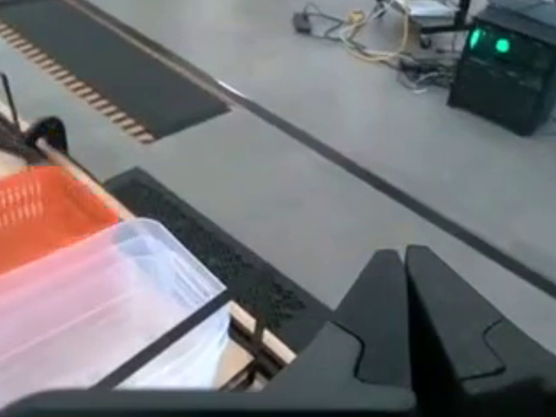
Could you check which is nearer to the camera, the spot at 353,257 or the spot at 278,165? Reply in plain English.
That's the spot at 353,257.
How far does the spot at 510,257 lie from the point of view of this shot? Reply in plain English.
Estimated at 2.04 meters.
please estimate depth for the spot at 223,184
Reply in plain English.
The depth is 2.24 meters.
